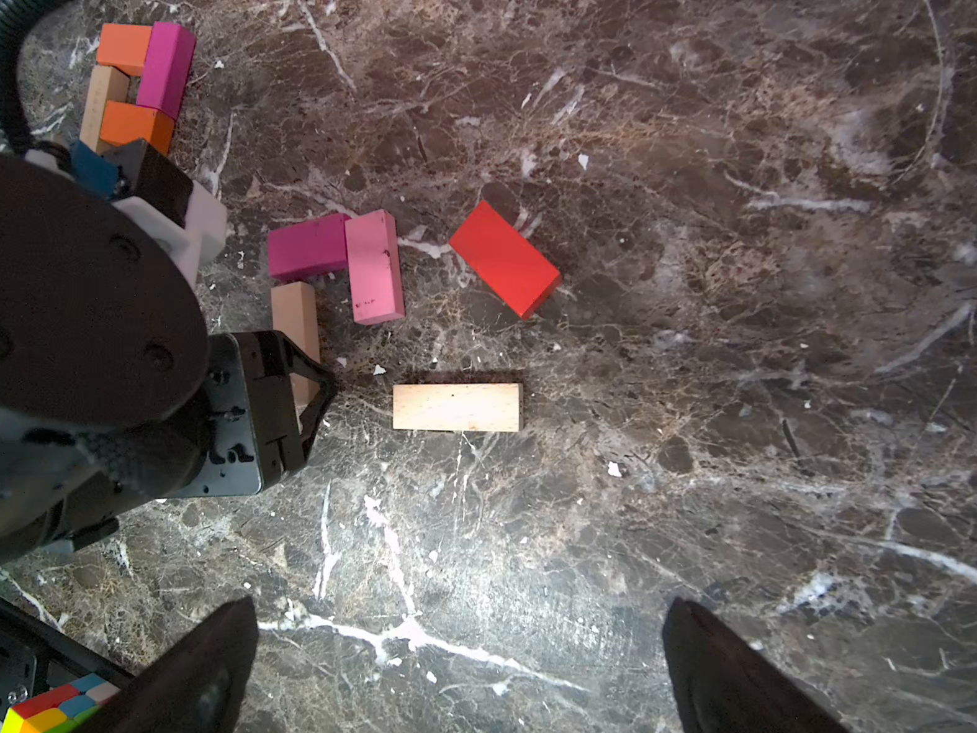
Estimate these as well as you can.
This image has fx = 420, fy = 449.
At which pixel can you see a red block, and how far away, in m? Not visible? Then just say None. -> <504, 258>, 0.23 m
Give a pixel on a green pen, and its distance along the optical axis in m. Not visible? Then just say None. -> None
